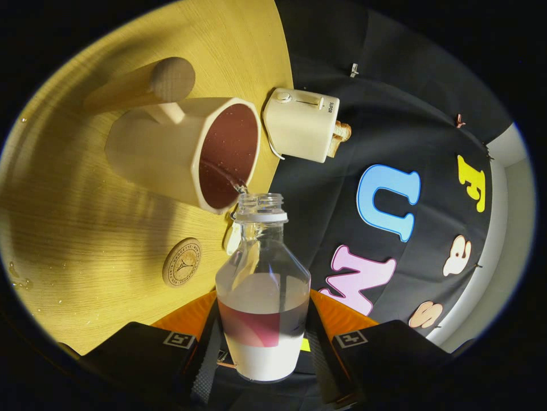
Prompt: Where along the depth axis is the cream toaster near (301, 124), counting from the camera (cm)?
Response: 35.9

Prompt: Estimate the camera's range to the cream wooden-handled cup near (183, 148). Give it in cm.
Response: 7.4

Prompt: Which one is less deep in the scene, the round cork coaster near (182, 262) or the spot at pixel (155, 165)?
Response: spot at pixel (155, 165)

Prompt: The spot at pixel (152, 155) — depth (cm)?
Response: 8.0

